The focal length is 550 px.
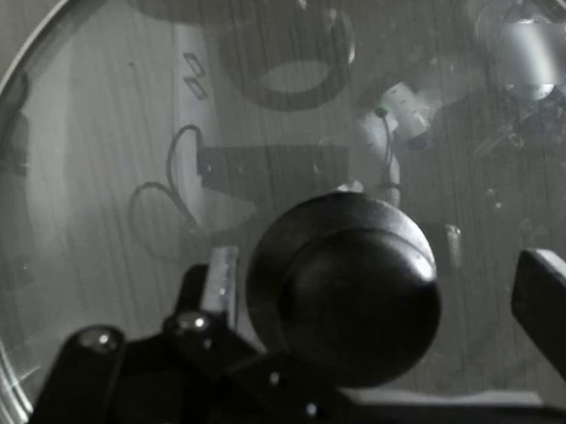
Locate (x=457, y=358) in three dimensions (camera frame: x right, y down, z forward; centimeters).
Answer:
(6.8, 5.8, 21.8)

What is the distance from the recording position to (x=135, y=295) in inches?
8.04

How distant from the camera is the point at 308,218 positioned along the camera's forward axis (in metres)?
0.171

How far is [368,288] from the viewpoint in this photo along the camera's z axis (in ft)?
0.509

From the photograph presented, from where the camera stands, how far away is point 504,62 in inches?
7.99

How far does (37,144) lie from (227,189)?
0.225ft

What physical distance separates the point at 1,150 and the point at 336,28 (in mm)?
126

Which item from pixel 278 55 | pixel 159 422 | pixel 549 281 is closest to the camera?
pixel 159 422

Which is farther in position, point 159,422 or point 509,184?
point 509,184

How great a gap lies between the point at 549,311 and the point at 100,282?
148mm

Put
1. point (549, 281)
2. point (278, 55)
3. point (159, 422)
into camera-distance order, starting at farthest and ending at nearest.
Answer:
point (278, 55) > point (549, 281) > point (159, 422)

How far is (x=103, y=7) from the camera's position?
0.189m

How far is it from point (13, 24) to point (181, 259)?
0.327 ft

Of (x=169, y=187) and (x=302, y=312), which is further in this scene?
(x=169, y=187)

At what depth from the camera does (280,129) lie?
200 mm

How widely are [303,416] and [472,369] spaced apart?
0.510ft

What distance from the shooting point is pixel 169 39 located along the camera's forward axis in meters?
0.192

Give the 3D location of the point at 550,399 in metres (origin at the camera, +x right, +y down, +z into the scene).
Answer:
(0.107, 0.075, 0.223)

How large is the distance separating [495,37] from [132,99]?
0.132 metres

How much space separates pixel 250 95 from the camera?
0.197 m

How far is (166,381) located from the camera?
111mm

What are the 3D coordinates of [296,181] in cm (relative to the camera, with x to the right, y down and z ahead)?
(0.5, -1.1, 20.3)

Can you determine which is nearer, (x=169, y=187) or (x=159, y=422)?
(x=159, y=422)
